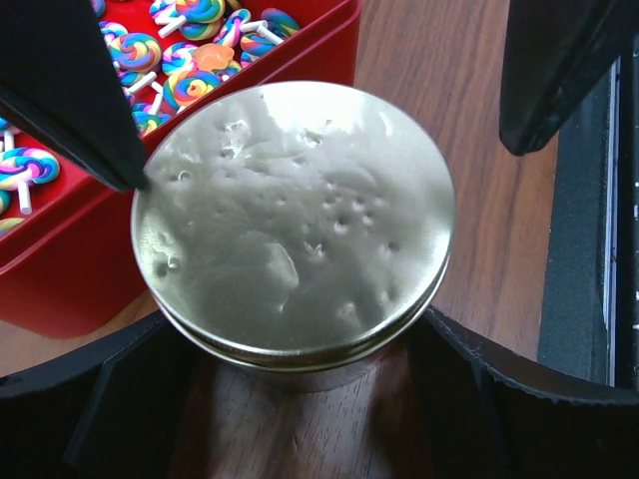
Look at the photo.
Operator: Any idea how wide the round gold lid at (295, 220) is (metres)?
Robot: 0.077 metres.
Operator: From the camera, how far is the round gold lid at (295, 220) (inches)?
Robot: 3.7 inches.
